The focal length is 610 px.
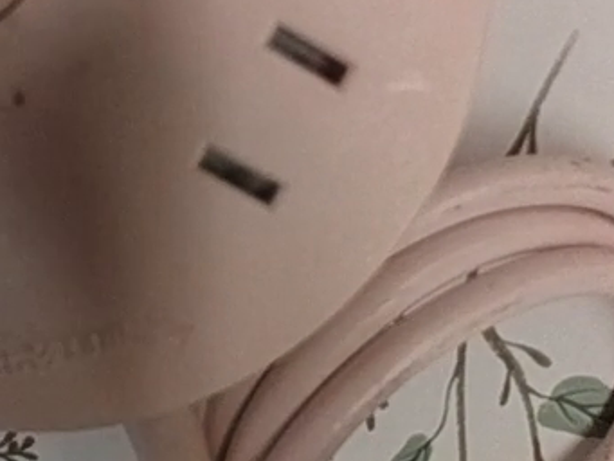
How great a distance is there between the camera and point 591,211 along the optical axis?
96mm

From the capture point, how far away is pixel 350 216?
0.060 metres

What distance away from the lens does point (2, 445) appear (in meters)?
0.123

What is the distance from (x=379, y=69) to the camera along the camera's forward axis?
5.6cm

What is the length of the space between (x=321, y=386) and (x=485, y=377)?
0.136ft

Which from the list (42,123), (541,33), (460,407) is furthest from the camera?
(460,407)

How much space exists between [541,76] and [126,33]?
66 millimetres

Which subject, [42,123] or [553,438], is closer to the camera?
[42,123]

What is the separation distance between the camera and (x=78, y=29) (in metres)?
0.050

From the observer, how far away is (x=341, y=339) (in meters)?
0.088

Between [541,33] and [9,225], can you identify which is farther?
[541,33]

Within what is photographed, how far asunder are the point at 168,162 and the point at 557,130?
0.066 meters

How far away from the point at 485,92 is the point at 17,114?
0.068 m

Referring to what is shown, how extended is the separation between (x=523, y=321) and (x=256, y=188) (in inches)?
2.81

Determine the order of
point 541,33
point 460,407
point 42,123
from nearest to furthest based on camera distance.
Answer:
point 42,123 < point 541,33 < point 460,407

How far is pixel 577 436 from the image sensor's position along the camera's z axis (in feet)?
0.401

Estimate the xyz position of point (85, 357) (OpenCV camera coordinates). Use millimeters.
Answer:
(-22, 13, 58)

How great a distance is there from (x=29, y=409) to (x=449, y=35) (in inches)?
2.28

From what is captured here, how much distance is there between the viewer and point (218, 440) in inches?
3.39

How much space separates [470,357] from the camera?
112 mm

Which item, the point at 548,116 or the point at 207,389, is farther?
the point at 548,116

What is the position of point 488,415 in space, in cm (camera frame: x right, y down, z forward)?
(3.7, 3.7, 11.8)

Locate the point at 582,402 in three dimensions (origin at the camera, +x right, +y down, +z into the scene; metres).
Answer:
(0.058, 0.036, 0.118)
